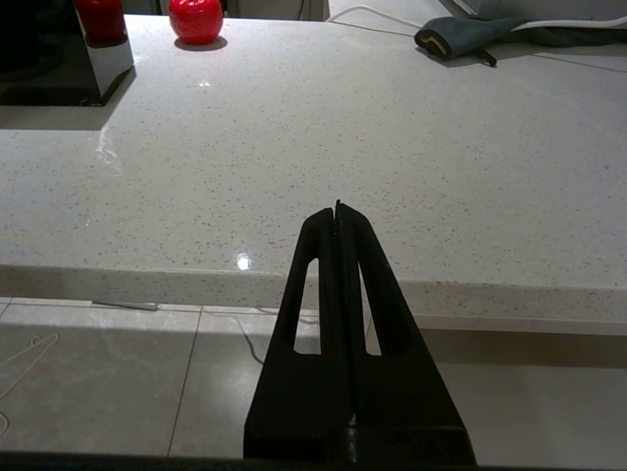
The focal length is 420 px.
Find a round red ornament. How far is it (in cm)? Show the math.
Pixel: (196, 18)
Endpoints: (170, 23), (223, 23)
Size in pixels = 223 - 170 = 53 px
True size ≈ 7.3 cm
Distance from the camera = focal length · true size / size in pixels = 420 · 7.3 / 53 = 57.8 cm
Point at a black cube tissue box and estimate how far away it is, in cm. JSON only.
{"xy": [38, 53], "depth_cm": 43.8}
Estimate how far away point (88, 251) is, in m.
0.306
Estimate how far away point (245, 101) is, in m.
0.488
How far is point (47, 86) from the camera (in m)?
0.462
